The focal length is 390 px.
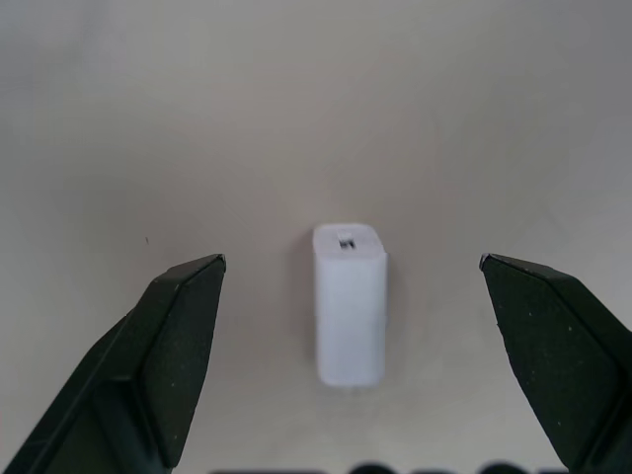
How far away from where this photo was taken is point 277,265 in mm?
143

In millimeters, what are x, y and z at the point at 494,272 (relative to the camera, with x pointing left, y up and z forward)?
(-45, -8, 97)

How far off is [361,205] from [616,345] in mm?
88

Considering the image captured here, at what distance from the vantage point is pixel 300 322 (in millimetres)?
146

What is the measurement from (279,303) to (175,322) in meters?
0.077

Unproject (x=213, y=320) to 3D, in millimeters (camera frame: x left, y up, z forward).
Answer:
(25, -20, 95)

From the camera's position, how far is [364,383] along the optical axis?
13.0cm

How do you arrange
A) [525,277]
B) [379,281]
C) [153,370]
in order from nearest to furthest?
[153,370], [525,277], [379,281]

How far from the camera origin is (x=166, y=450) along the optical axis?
66 millimetres

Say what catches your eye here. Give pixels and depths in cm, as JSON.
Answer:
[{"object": "charger", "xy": [351, 305], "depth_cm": 12.0}]

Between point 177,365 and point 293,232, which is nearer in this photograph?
point 177,365

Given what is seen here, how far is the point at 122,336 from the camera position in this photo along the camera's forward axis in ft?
0.209

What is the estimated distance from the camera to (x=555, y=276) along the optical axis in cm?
7.8

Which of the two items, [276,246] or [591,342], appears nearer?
[591,342]

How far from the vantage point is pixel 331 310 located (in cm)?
12.1

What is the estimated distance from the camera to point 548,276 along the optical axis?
78 millimetres

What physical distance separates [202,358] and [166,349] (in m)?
0.021

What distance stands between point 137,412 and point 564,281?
0.080 m
